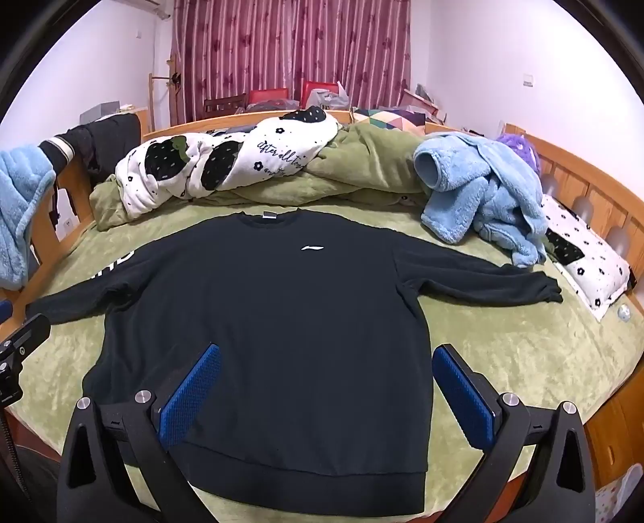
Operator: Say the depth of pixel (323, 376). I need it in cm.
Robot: ~30.8 cm
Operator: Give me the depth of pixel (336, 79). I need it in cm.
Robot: ~180.1 cm
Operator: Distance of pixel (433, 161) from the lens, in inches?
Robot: ~21.0 in
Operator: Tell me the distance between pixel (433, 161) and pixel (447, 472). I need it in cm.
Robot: ~63.0 cm
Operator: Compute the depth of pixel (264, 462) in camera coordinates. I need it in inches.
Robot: ~8.4 in
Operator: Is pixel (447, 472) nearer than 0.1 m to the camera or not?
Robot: nope
